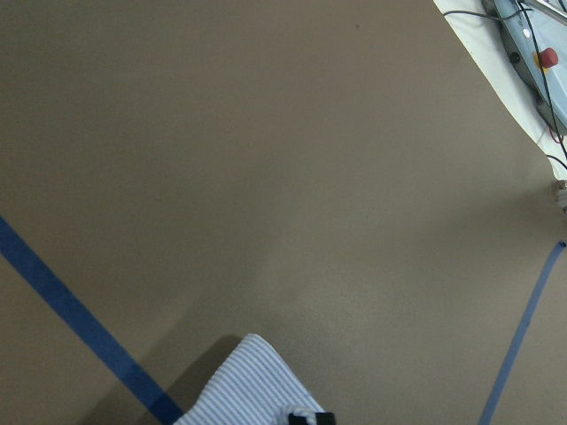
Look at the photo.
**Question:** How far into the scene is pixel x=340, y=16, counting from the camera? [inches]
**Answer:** 13 in

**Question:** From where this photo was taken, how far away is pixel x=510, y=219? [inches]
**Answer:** 15 in

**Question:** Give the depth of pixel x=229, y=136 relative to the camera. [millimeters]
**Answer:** 250 mm

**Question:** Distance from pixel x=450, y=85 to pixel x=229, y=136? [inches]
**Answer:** 9 in

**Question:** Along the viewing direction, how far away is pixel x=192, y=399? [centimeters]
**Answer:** 20 cm

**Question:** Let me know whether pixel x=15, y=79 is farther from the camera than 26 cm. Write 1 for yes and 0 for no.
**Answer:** 0

